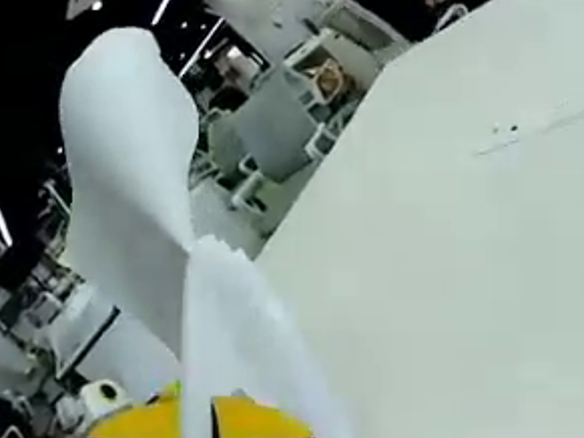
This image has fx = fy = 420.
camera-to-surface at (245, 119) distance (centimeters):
234.9
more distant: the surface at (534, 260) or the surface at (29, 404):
surface at (29, 404)
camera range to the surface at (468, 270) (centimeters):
37.5
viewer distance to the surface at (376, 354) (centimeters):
38.5
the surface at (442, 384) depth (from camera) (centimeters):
30.2
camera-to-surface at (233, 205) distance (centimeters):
237.4
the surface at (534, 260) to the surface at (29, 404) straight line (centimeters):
356.1
